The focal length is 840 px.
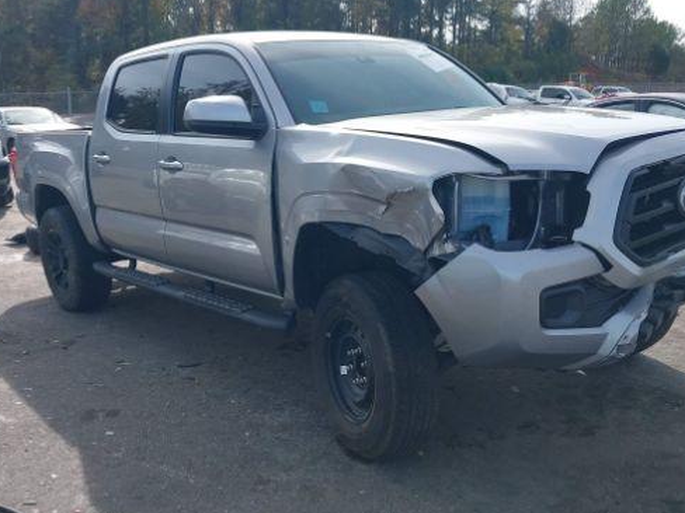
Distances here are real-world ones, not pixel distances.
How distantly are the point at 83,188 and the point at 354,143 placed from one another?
3126mm

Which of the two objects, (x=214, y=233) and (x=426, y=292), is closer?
(x=426, y=292)

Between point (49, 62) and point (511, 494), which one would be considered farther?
point (49, 62)

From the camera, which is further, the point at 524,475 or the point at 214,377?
the point at 214,377

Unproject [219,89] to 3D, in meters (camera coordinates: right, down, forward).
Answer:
(-0.71, -0.98, 4.93)

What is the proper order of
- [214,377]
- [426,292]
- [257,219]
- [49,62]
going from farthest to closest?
[49,62] > [214,377] > [257,219] > [426,292]

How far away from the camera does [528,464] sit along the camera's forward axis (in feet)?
12.8

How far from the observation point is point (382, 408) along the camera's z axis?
3.69 m

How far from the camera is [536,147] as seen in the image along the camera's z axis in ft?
11.2

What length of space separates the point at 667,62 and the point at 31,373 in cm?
7862

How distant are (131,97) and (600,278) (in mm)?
3713

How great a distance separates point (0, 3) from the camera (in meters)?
53.5

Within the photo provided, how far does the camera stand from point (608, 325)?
3.41 metres

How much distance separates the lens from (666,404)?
4482 mm

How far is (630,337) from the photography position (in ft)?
11.3

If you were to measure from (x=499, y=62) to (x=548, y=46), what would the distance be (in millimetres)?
8063

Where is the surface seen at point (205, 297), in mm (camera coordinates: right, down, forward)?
(-811, 246, 5032)

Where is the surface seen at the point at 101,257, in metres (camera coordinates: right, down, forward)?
(-1.86, 0.01, 6.61)

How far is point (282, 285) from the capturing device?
14.5ft

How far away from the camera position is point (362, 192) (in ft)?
12.1

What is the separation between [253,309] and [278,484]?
117cm

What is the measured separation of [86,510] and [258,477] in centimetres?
75

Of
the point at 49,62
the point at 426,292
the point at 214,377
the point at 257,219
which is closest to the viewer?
the point at 426,292
